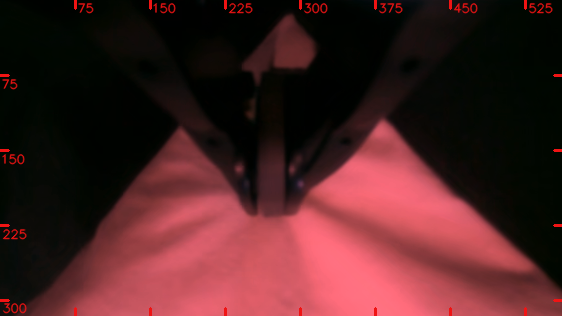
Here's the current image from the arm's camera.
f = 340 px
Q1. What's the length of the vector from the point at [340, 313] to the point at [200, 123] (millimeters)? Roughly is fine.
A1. 86 mm

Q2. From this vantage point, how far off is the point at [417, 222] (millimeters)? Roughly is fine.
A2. 118 mm

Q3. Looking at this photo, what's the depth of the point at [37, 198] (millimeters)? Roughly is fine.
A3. 153 mm

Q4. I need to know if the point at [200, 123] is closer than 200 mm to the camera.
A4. yes

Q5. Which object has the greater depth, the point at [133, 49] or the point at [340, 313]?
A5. the point at [340, 313]

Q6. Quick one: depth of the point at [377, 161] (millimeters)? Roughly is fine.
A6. 120 mm

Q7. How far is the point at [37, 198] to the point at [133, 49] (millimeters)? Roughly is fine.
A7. 134 mm

